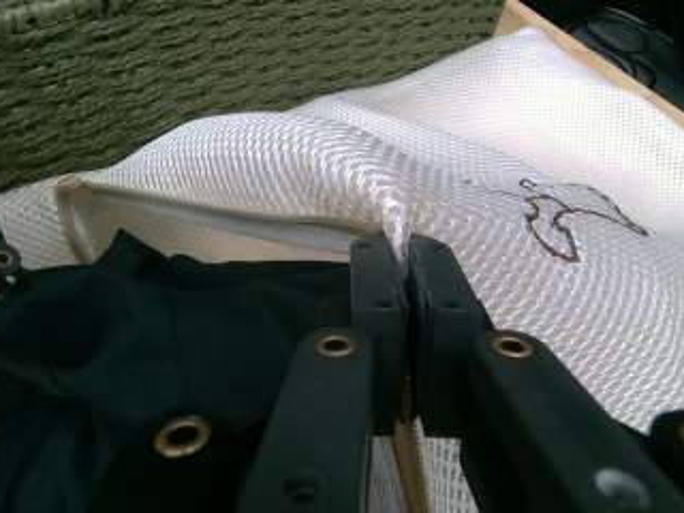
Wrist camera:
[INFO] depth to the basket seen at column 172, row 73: 24.1 centimetres.
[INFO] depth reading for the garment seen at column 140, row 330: 13.9 centimetres.
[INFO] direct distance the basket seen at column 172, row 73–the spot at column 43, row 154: 7.5 centimetres.
